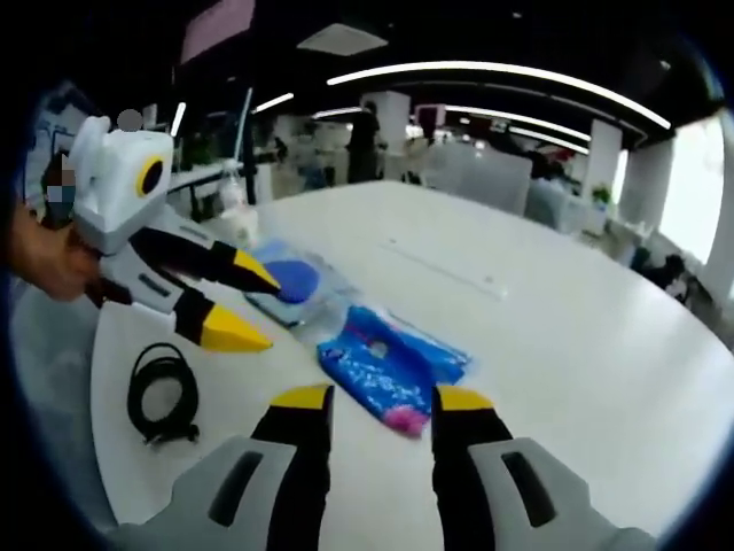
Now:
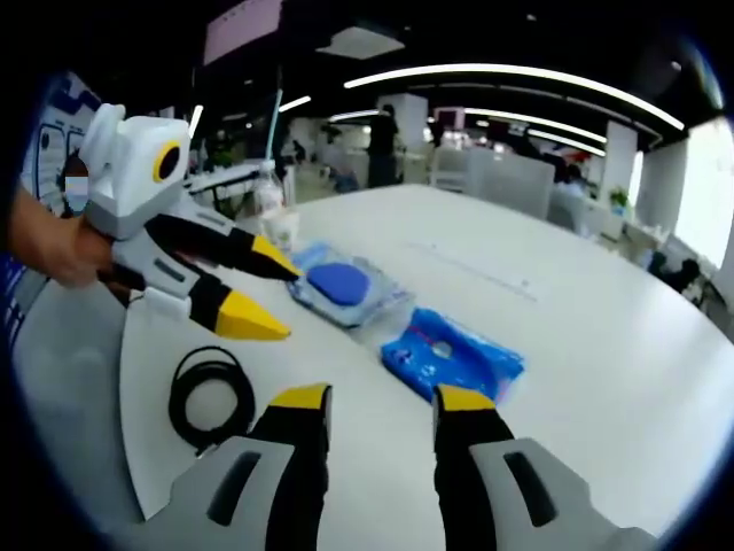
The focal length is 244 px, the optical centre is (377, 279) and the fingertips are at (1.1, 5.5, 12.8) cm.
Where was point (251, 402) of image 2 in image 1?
[195, 395]
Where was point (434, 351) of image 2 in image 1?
[370, 351]
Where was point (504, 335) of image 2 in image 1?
[455, 333]
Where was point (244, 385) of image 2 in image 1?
[189, 378]
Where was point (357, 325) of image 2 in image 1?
[297, 323]
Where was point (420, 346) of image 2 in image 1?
[356, 345]
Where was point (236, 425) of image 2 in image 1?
[181, 416]
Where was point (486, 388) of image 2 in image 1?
[421, 390]
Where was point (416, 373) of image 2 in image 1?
[351, 373]
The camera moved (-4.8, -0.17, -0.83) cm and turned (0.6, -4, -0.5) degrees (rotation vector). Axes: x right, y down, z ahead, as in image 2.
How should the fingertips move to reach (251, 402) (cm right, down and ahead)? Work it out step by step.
In image 1: (195, 395)
Lens distortion: too large to triangulate
Depth: about 17.8 cm
Right of the camera: about -11.4 cm
Down from the camera: about 11.2 cm
From the fingertips = (right, down, depth) - fingertips = (-11.4, 11.2, 17.8) - (1.1, 5.5, 12.8) = (-12.5, 5.7, 5.0) cm
Between the fingers? no
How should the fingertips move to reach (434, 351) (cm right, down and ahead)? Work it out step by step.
In image 1: (370, 351)
Lens distortion: small
With the camera's turn undone = (370, 351) rotated by (-0.6, 4, 0.5) degrees = (386, 354)
Parallax in x = 386 - 434 = -48 px
Pixels from centre = 386 - 377 = 9 px
Depth = (focal length * move right - pixels from centre * move ahead) / parallax = (244 * (-4.8) - 9 * (-0.83)) / (-48) = (-1171.2 - (-7.47)) / (-48) = -1163.73 / (-48) = 24.2 cm
Right of the camera: about 5.9 cm
Down from the camera: about 7.6 cm
From the fingertips = (right, down, depth) - fingertips = (5.9, 7.6, 24.2) - (1.1, 5.5, 12.8) = (4.8, 2.1, 11.4) cm
Between the fingers? no
